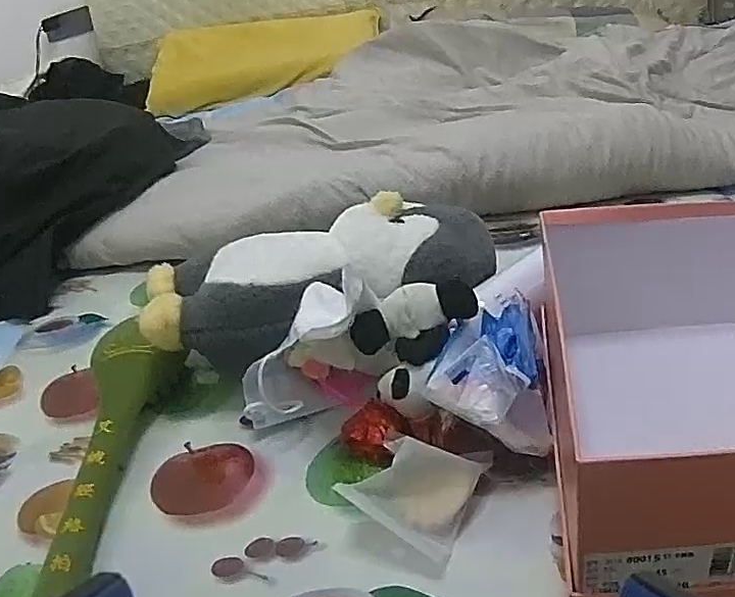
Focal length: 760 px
- What's the distance from my viewpoint to the spot at (558, 172) (centimetres)?
= 89.4
- Does the spot at (362, 520) sit beyond the 20 centimetres mark from the camera? (Y/N)
= Y
- Straight-line distance, the spot at (558, 172) to the spot at (125, 43) (centimetres)?
= 170.9
- Depth-wise, the spot at (604, 545) or the spot at (433, 541): which comes first?
= spot at (604, 545)
- Between the spot at (125, 43) and the spot at (724, 467), what's closest to the camera?
= spot at (724, 467)
- Has the spot at (619, 491) got more than 60 centimetres of space between it and the camera? (Y/N)
= N
- Calculate the distance from the spot at (362, 520) to the spot at (724, 467). [centimetres]
= 25.5
